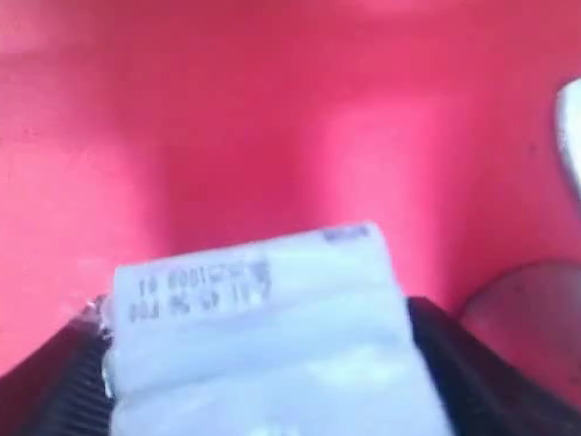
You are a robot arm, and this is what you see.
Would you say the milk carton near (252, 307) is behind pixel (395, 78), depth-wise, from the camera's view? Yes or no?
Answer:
no
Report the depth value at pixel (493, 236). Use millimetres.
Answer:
around 163 millimetres
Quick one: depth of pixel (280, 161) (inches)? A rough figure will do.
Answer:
around 6 inches
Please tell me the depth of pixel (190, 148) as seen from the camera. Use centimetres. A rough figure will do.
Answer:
around 14 centimetres
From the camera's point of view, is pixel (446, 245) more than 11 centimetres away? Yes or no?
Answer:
yes
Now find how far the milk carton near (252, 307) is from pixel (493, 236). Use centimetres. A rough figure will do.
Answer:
around 10 centimetres
